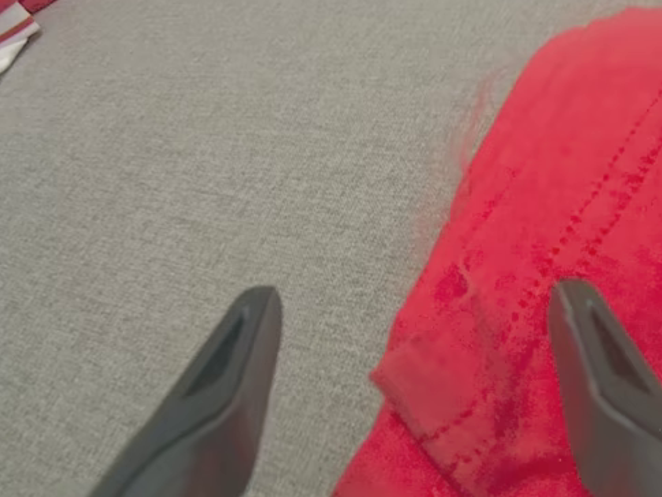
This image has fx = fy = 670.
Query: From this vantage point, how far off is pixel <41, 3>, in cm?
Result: 42.4 cm
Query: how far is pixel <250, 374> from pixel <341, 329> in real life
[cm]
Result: 7.6 cm
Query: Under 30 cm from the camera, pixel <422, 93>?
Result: Yes
